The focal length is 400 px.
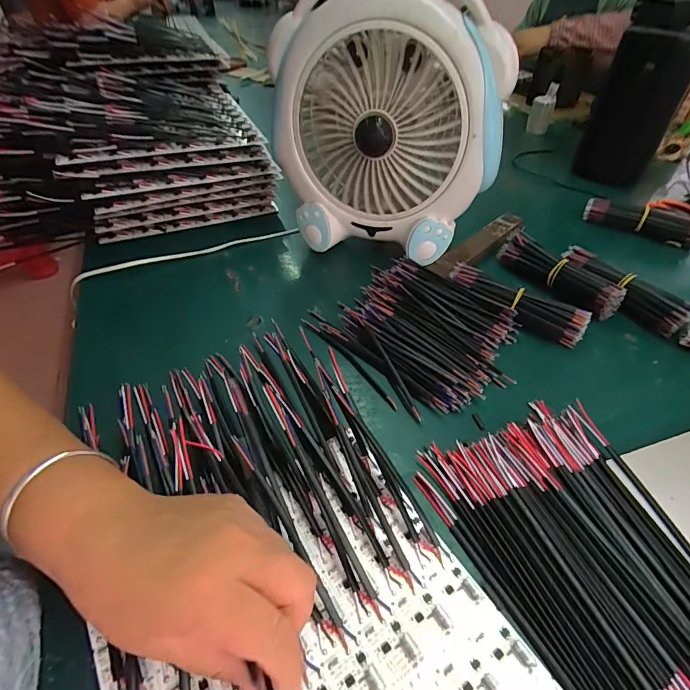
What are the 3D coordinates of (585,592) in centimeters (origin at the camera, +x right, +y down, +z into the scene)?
(14.6, 15.0, 23.6)

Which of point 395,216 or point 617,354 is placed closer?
point 617,354

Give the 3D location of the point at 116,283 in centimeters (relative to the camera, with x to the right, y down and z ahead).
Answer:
(-26.9, -7.2, 48.7)

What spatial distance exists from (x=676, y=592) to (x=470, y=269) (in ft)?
1.034

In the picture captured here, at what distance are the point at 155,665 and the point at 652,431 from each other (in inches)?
15.34

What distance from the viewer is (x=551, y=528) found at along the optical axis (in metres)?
0.262

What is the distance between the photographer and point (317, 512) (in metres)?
0.286

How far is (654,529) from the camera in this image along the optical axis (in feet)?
0.878

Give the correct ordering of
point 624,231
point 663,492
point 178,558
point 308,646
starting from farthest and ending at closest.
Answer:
point 624,231 > point 663,492 > point 308,646 > point 178,558

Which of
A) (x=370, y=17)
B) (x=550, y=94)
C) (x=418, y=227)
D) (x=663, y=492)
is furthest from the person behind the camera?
(x=550, y=94)

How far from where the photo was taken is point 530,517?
0.267 metres

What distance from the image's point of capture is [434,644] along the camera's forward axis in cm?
23.1

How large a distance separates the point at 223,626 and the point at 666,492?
310mm

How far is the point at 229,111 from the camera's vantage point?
604 mm

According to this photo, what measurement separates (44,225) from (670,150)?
3.287 feet

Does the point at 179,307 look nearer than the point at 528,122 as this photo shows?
Yes

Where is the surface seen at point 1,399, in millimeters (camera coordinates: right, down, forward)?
(-213, 34, 258)

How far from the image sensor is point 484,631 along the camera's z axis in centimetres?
23.5

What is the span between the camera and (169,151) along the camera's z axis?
504mm

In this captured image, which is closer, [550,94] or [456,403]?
[456,403]

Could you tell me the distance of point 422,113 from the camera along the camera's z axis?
1.297ft

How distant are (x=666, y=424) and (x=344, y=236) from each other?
1.266ft

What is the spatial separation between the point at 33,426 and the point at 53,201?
13.49 inches
